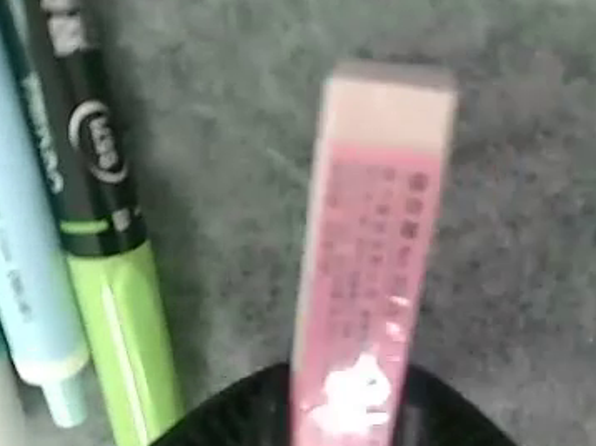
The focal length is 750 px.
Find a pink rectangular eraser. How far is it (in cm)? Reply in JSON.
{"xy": [377, 240], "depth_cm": 10.6}
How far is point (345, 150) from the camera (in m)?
0.103
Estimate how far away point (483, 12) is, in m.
0.102
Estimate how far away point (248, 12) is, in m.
0.103
